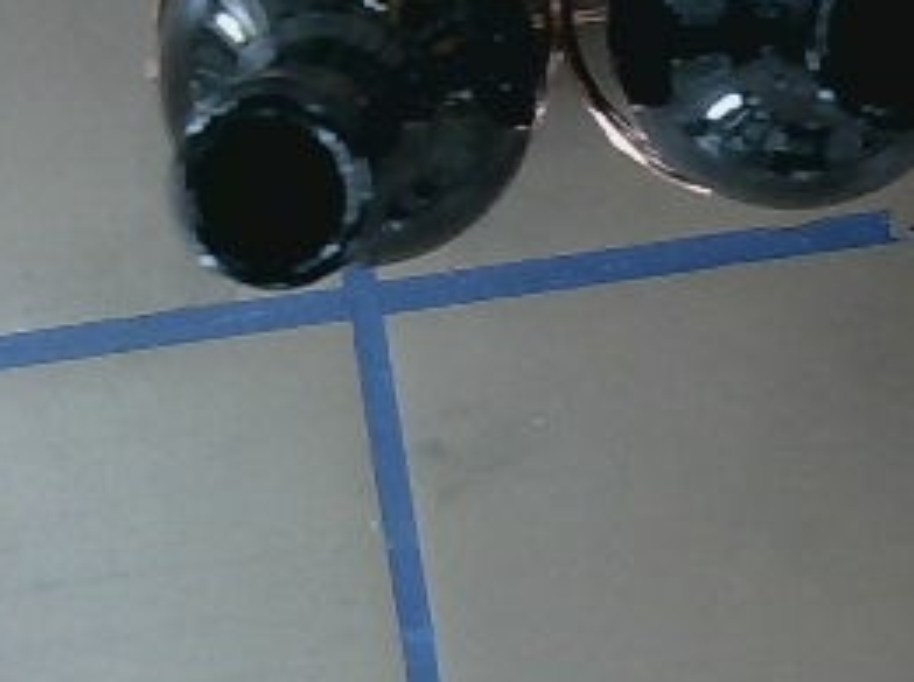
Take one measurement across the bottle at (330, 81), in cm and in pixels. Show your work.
Actual size ≈ 7.2 cm
Opposite edges: (166, 104), (548, 51)
Apparent size = sqrt((548 - 166)^2 + (104 - 51)^2) = 386 px
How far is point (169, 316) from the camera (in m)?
0.47
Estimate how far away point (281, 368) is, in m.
0.47
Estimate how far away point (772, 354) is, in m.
0.47
